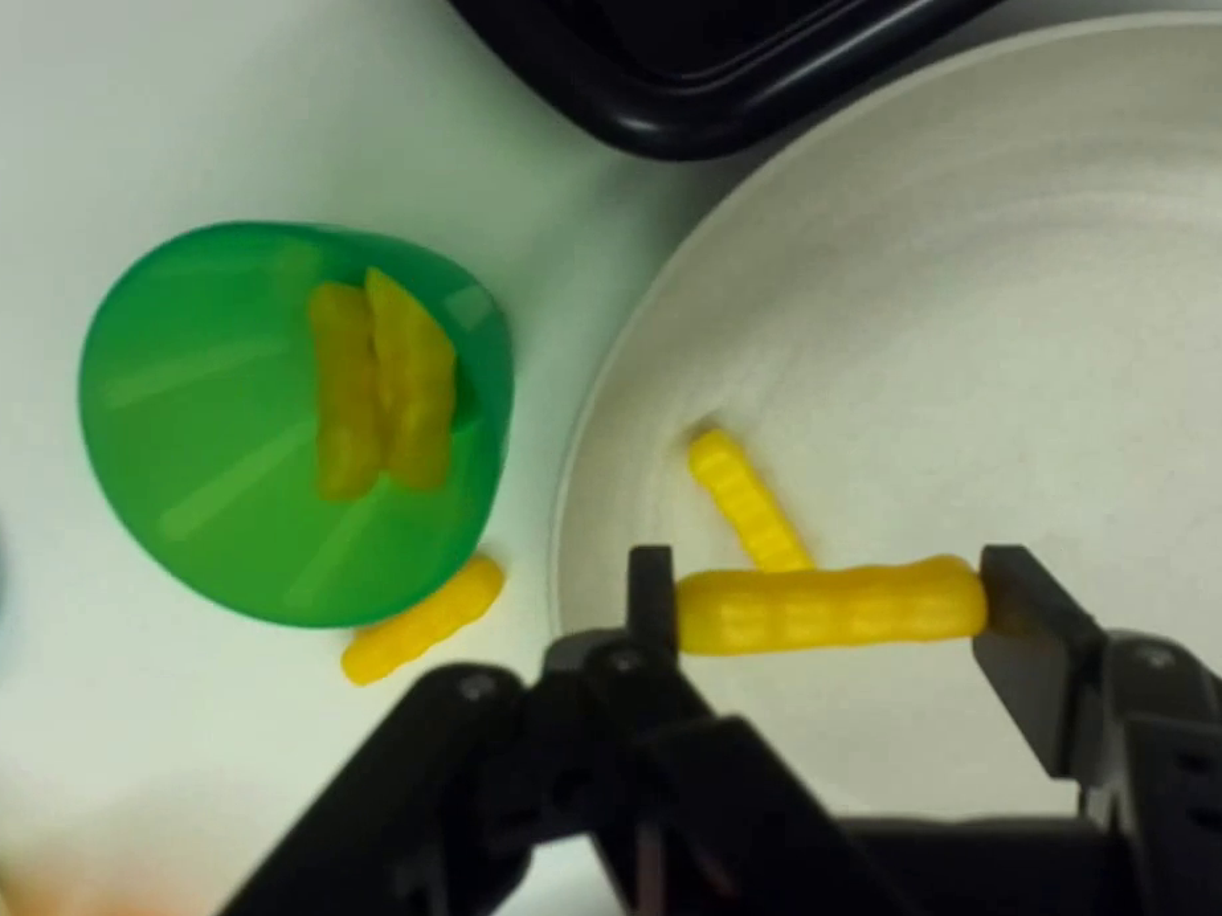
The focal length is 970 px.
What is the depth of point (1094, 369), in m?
0.24
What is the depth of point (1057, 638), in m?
0.13
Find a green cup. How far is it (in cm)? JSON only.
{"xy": [197, 379], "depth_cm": 20.6}
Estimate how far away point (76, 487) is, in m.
0.27
